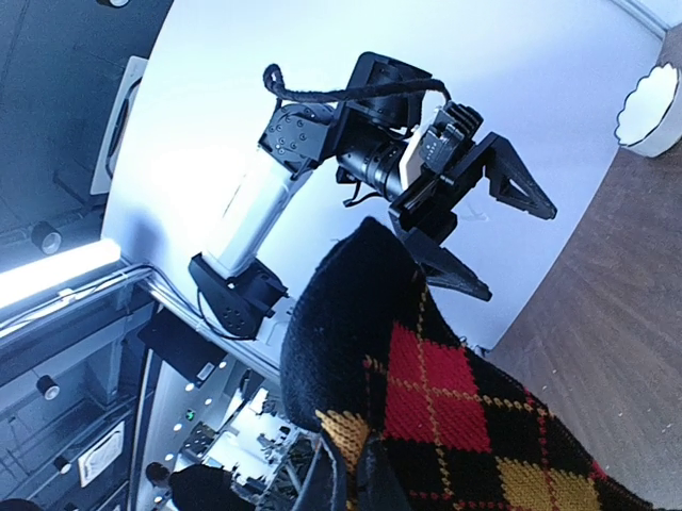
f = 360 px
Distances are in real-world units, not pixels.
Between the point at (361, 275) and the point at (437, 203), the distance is 212 mm.
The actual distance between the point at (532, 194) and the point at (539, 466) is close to 241 mm.
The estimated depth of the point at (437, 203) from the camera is 299 mm.
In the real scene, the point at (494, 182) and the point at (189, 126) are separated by 623 mm, point to point.
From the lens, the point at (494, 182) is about 306 mm away.
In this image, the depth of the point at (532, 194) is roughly 272 mm.
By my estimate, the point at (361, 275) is 105 mm from the camera.
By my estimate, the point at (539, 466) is 82 mm from the camera.
